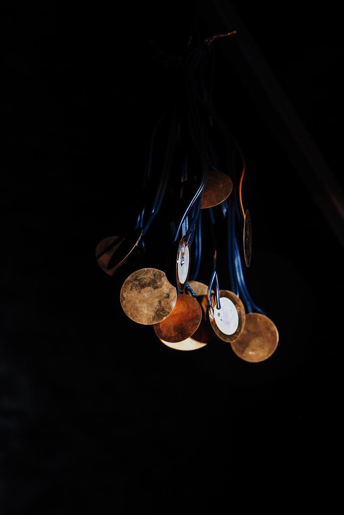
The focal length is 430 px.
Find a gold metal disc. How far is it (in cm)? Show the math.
Location: (247, 238)
Opposite edges: (247, 209), (247, 266)
Size in pixels = 266 − 209 = 57 px
Real size ≈ 2.4 cm
Depth = focal length × real size ÷ size in pixels = 430 × 2.4 ÷ 57 = 18.1 cm
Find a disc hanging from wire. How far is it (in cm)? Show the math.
Location: (204, 323)
Opposite edges: (189, 350), (204, 284)
Size in pixels = √((204 − 189)² + (350 − 284)²) = 68 px
Real size ≈ 3.1 cm
Depth = focal length × real size ÷ size in pixels = 430 × 3.1 ÷ 68 = 19.6 cm
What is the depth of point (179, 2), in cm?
27.7
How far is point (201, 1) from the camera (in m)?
0.272
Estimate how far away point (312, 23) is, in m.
0.283
